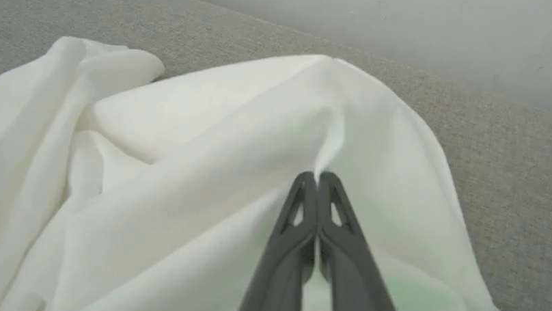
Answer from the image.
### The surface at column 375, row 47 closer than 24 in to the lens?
yes

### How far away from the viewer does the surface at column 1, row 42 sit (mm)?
271 mm

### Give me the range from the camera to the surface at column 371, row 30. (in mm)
325 mm

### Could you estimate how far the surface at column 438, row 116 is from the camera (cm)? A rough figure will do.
20 cm

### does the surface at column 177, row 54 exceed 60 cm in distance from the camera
no

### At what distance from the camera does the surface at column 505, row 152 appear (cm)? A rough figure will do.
18 cm

